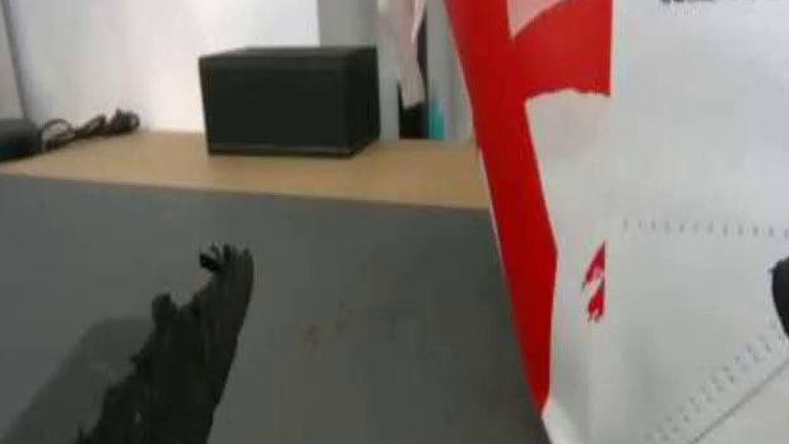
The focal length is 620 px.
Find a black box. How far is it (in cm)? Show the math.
Pixel: (273, 101)
Edge pixels: (203, 103), (378, 100)
Apparent size = sqrt((378 - 203)**2 + (103 - 100)**2) = 175 px
True size ~ 22.7 cm
Distance from the camera = focal length * true size / apparent size = 620 * 22.7 / 175 = 80.4 cm
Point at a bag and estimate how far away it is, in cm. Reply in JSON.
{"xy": [757, 40], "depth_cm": 21.5}
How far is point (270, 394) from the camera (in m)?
0.379
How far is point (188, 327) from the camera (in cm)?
10.3
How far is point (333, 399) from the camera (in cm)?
37.2
